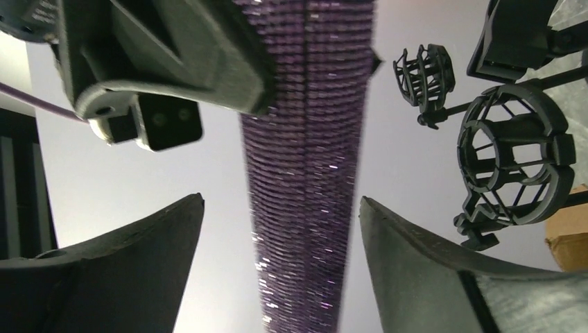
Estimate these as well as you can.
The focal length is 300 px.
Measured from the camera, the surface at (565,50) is 23.2 centimetres away.
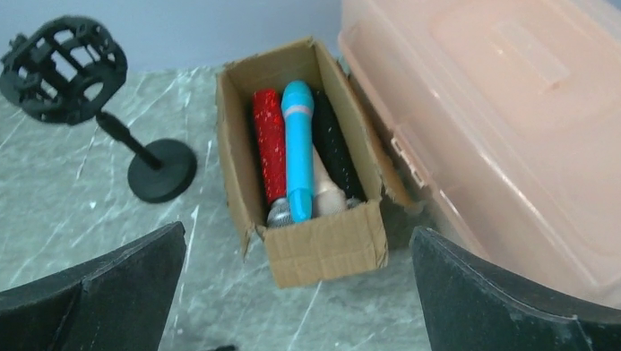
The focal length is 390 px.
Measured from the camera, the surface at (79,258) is 56.7 centimetres away.
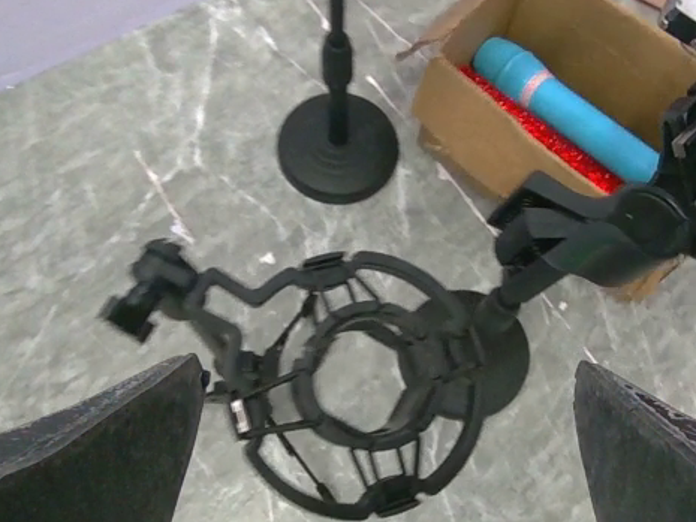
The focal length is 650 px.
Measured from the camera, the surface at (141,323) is 22.7 centimetres away.
